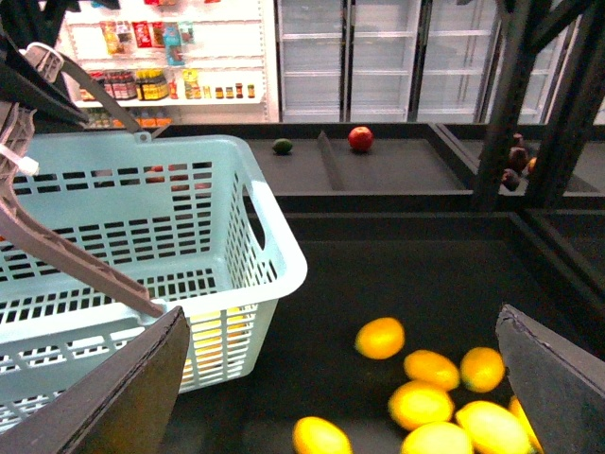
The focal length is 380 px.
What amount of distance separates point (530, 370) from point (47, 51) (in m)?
0.44

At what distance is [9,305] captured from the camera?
495mm

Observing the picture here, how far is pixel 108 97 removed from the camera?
0.43 metres

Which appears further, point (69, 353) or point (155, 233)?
point (155, 233)

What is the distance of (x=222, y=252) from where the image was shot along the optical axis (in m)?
0.56

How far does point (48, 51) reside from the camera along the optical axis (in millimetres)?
347

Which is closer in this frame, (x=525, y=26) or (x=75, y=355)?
(x=75, y=355)

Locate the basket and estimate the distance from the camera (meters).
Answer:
(279, 259), 0.346 meters

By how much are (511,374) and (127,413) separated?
88 mm

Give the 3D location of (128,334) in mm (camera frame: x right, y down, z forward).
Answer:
(-135, 79, 289)

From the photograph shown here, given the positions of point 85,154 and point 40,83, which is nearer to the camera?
point 40,83

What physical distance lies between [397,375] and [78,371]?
438mm

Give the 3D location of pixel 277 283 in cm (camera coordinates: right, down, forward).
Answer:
(-2.1, 4.2, 30.4)

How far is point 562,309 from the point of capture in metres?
0.70

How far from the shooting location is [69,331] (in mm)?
240

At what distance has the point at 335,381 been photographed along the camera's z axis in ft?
1.81

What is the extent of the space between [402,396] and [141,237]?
1.364 ft

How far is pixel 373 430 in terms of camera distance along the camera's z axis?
0.49m

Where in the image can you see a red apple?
[361, 138]
